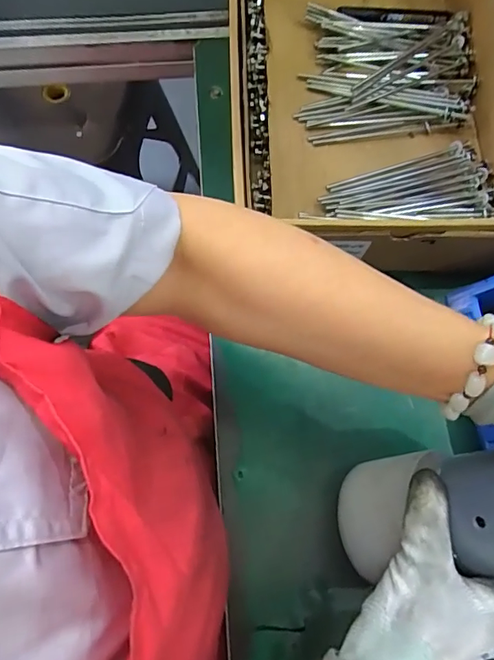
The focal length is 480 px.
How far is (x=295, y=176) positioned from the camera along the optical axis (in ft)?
1.441

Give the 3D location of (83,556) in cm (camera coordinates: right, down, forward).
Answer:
(-6.3, 8.7, 19.4)

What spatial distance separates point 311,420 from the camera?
0.425 meters

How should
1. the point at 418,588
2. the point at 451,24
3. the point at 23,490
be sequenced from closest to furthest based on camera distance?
the point at 23,490, the point at 418,588, the point at 451,24

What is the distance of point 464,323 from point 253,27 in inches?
16.18

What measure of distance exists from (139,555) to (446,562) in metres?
0.191

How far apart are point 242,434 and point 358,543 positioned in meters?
0.123

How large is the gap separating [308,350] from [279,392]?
0.157m

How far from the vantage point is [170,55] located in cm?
56.8

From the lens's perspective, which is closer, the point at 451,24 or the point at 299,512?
the point at 299,512

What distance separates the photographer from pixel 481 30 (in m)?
0.481

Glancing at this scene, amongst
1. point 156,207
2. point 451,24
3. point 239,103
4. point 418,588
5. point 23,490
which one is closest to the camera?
point 23,490

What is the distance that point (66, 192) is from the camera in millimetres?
212

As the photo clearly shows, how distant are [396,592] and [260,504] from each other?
0.475ft

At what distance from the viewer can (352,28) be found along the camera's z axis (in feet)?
1.590

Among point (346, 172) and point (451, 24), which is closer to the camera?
point (346, 172)

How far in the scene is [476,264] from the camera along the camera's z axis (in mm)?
417

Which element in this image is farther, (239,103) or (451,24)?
(451,24)

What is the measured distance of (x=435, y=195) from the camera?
448 mm

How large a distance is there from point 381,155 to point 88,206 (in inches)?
13.18

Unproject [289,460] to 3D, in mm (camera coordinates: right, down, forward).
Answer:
(37, 110, 416)

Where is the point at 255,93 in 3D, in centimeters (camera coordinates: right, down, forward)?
(0.9, -24.8, 49.3)

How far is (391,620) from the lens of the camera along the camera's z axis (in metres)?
0.274
